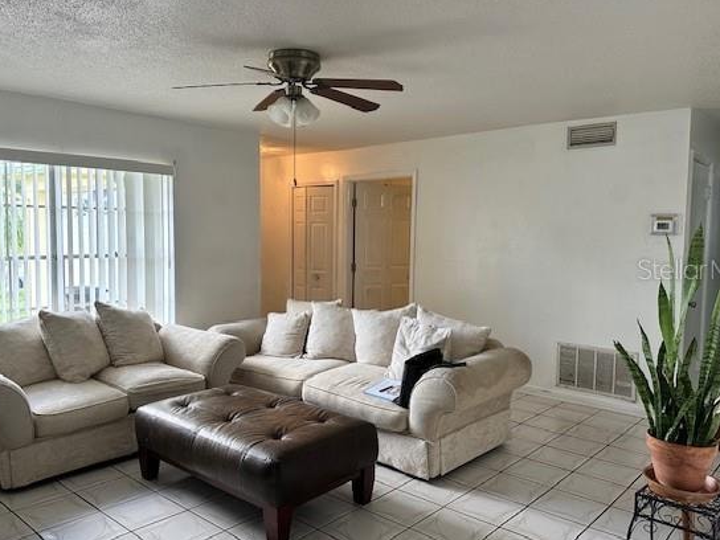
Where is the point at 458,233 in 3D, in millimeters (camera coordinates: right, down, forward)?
(956, -354, 5489)

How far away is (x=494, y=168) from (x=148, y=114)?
10.0 ft

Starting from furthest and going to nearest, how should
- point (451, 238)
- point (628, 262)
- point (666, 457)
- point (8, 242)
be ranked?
point (451, 238) > point (628, 262) > point (8, 242) > point (666, 457)

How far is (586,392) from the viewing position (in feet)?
15.6

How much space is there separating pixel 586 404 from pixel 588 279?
104cm

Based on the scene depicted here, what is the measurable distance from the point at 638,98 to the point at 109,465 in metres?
4.24

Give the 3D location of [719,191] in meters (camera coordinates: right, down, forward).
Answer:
(3.27, -0.72, 5.23)

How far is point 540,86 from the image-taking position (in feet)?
12.0

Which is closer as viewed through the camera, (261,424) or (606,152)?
(261,424)

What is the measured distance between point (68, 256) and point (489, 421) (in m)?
3.21

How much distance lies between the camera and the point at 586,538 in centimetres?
266

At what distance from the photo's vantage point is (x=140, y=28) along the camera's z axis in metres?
2.55

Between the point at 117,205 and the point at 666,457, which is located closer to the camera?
the point at 666,457

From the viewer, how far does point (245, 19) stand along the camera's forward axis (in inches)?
96.8

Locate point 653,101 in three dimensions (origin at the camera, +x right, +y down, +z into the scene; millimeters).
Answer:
(2070, -1194, 4042)

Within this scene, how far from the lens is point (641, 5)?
7.73 feet

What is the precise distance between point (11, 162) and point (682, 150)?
480 centimetres

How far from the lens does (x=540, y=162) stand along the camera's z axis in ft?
16.1

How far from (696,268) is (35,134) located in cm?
408

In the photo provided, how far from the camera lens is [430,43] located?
2.79 m

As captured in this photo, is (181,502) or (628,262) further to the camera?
(628,262)

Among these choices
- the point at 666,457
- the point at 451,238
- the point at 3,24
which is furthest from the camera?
the point at 451,238

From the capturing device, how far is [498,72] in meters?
3.31
